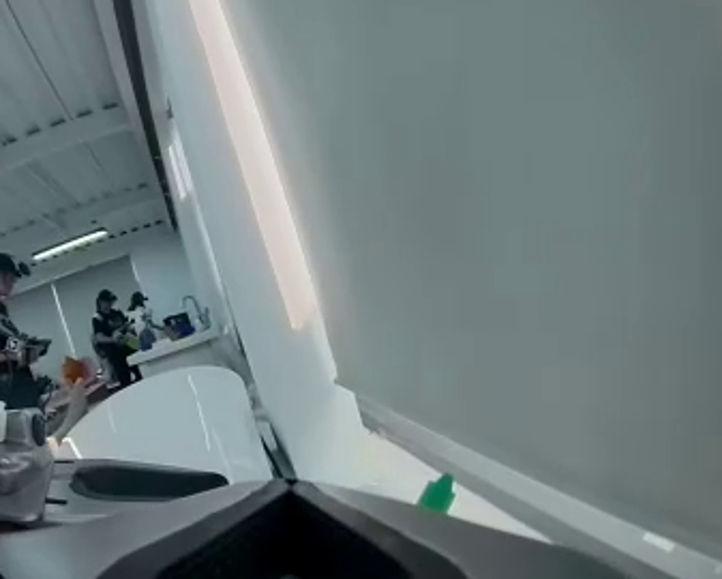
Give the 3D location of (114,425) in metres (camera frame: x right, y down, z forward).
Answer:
(-0.819, 0.454, 0.833)

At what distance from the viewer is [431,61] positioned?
278 millimetres

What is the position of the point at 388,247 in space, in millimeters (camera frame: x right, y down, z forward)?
(37, -55, 437)

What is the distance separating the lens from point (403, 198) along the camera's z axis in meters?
0.381

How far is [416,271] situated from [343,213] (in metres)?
0.176

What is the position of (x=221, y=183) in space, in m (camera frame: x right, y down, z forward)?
(-0.303, -0.246, 0.675)

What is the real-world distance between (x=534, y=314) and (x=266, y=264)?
1.845ft

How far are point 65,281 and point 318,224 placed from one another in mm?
5165

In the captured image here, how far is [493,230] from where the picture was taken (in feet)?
0.946

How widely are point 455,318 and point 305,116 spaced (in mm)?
405

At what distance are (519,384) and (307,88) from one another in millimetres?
503

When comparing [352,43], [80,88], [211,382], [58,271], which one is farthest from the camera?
[58,271]

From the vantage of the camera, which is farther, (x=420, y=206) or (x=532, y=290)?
(x=420, y=206)

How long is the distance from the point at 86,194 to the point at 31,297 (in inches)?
80.81

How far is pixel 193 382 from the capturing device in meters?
1.097

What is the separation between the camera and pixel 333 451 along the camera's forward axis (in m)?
0.739

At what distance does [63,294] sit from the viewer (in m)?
3.564

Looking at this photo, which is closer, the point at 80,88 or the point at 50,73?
the point at 50,73

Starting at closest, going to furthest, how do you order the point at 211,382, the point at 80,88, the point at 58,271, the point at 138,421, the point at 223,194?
the point at 223,194
the point at 138,421
the point at 211,382
the point at 80,88
the point at 58,271

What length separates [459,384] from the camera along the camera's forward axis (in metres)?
0.377

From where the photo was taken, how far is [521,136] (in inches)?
9.35

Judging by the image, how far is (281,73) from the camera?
53.6 cm

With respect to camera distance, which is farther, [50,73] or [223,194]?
[50,73]
